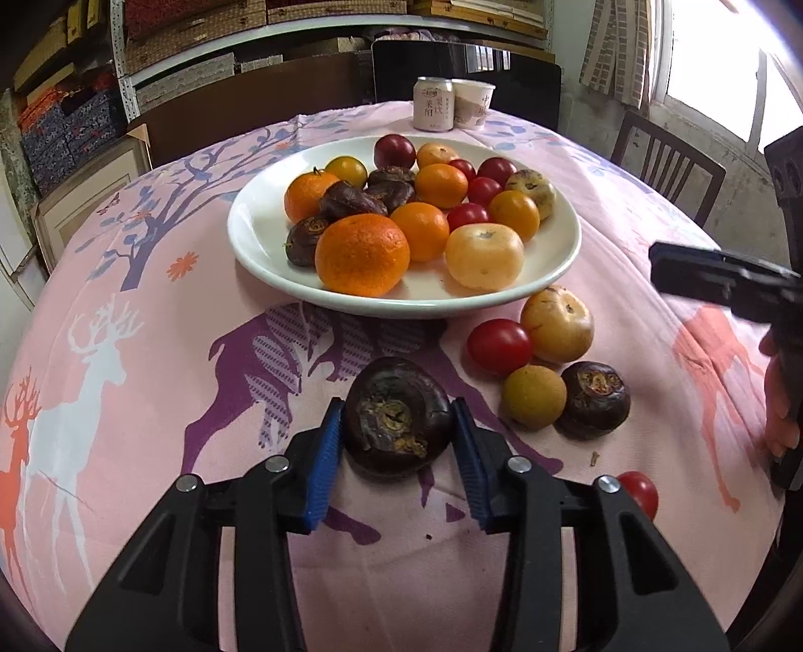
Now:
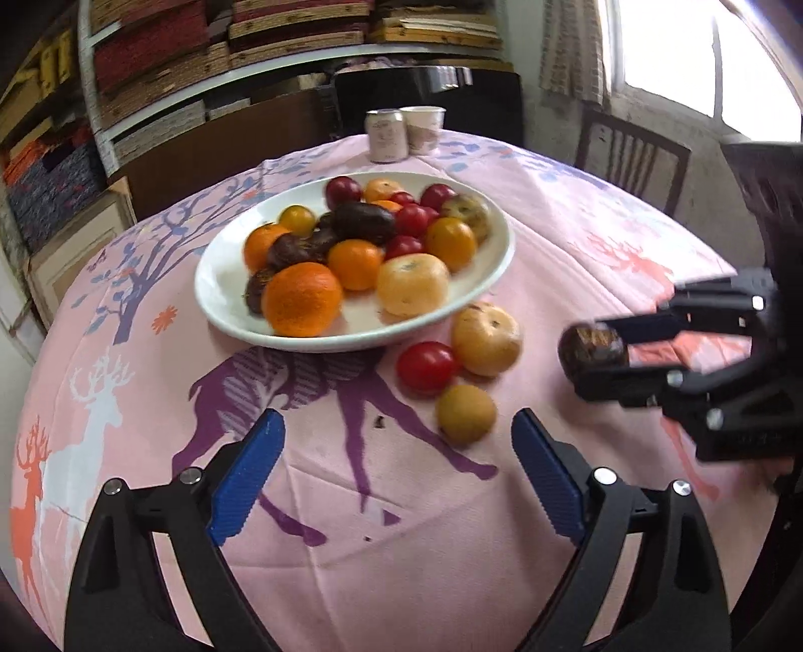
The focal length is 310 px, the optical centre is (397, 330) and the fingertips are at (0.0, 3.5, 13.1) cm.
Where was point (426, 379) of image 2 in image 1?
[500, 360]
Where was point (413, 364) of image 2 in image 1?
[487, 341]
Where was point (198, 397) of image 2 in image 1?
[221, 357]
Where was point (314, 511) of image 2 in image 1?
[366, 503]
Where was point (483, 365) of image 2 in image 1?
[555, 352]
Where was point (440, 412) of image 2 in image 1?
[506, 397]
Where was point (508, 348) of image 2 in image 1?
[581, 336]
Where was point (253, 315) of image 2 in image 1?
[295, 268]
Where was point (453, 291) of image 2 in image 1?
[524, 269]
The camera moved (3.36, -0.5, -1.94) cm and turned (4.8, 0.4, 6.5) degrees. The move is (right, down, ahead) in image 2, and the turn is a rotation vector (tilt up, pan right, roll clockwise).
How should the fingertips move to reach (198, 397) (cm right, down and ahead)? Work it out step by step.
Match in image 1: (221, 357)
Lens distortion: too large to triangulate
Estimated depth ≈ 17.0 cm
Right of the camera ≈ -13.0 cm
Down from the camera ≈ 4.4 cm
Offset = (right, down, depth) − fingertips = (-13.0, 4.4, 17.0) − (0.0, 3.5, 13.1) = (-13.0, 0.9, 3.9) cm
Between the fingers? no
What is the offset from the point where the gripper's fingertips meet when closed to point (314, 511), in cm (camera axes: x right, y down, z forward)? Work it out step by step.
Match in image 1: (366, 503)
Lens distortion: too large to triangulate
Estimated depth ≈ 12.3 cm
Right of the camera ≈ -3.9 cm
Down from the camera ≈ 8.5 cm
Offset = (right, down, depth) − fingertips = (-3.9, 8.5, 12.3) − (0.0, 3.5, 13.1) = (-3.9, 5.0, -0.8) cm
Between the fingers? no
